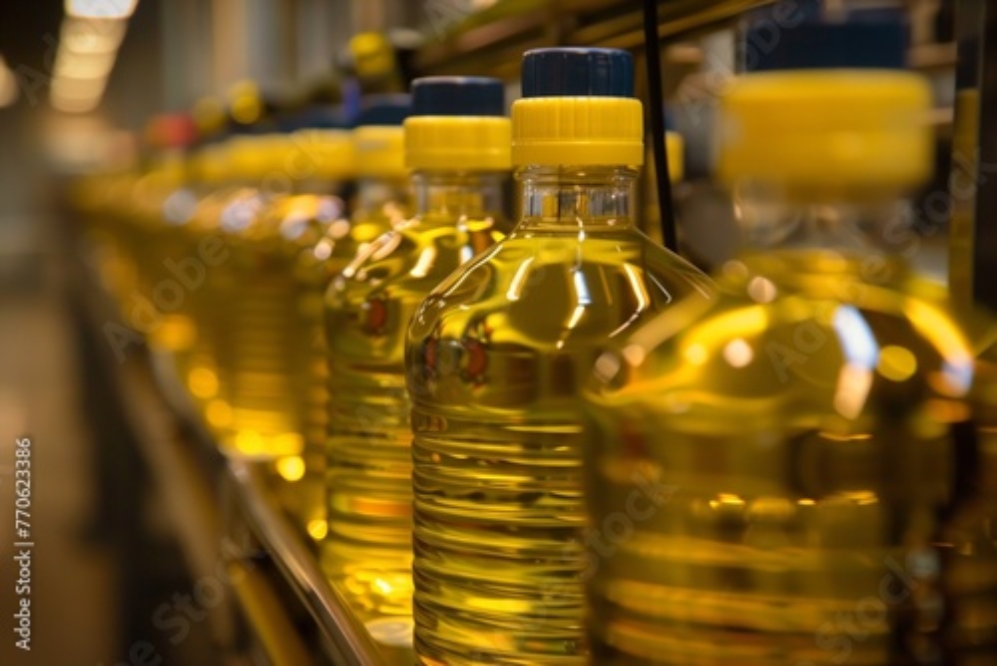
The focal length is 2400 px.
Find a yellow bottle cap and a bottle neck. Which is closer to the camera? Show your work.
Yellow bottle cap: pixel (826, 128), depth ~ 48.0 cm
Bottle neck: pixel (577, 196), depth ~ 66.0 cm
Depths: 48.0 < 66.0
Closer: yellow bottle cap
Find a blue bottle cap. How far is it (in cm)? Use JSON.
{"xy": [828, 44], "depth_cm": 49.1}
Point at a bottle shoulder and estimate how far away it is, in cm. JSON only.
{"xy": [796, 347], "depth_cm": 51.0}
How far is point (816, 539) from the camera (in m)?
0.51
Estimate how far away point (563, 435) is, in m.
0.66
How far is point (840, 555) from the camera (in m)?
0.51
